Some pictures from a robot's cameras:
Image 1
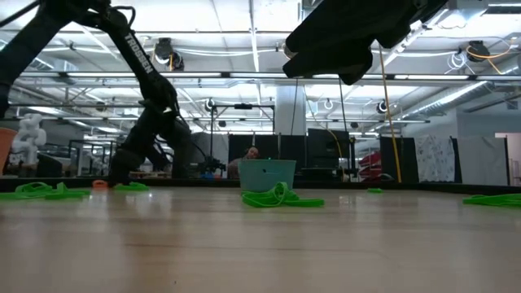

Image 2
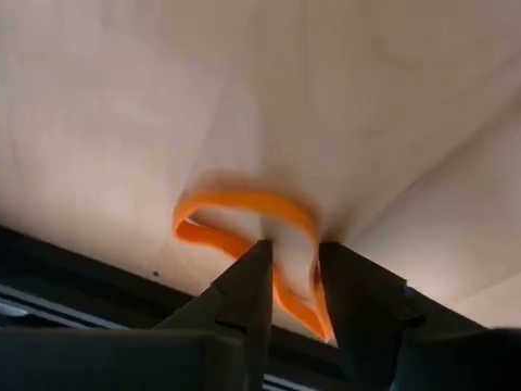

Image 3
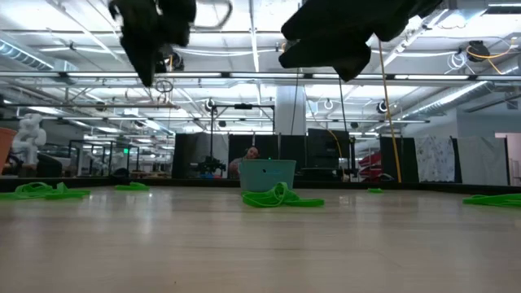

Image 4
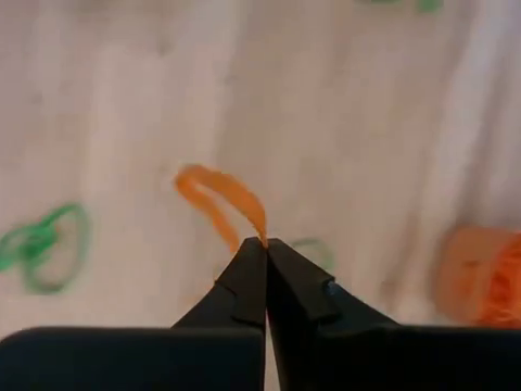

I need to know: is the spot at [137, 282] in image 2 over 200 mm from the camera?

No

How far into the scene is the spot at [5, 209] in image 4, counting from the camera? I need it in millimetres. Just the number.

238

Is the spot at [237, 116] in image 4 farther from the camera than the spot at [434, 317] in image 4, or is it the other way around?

spot at [434, 317] in image 4

